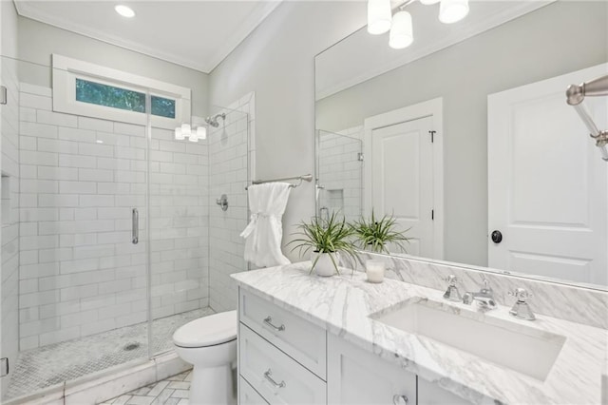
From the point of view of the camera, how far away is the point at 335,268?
1.34 m

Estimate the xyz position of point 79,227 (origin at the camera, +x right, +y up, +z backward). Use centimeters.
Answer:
(-177, -20, -228)

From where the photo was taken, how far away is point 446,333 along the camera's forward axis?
3.10 feet

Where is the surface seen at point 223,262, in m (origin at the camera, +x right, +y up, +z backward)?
(-0.69, -0.52, -2.50)

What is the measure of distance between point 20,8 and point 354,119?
261 centimetres

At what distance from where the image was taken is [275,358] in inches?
41.8

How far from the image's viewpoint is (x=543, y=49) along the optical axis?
0.91 m

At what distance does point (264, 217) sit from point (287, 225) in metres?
0.17

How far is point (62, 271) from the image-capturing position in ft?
7.19

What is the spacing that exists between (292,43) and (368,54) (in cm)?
68

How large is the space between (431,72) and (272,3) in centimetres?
141

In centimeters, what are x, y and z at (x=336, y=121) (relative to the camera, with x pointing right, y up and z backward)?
(18, 45, -159)

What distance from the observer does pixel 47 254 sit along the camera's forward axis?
7.02ft

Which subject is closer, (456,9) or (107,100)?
(456,9)

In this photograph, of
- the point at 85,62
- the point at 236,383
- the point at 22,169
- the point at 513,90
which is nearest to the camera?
the point at 513,90

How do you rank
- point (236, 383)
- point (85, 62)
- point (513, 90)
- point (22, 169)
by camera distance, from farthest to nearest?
point (85, 62)
point (22, 169)
point (236, 383)
point (513, 90)

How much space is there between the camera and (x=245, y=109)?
2.38 m

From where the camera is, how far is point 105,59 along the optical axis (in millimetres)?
2512

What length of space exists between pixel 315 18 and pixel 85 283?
2.57 m

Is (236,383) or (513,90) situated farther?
(236,383)

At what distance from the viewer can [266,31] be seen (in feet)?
7.06

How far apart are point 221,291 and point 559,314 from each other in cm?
222
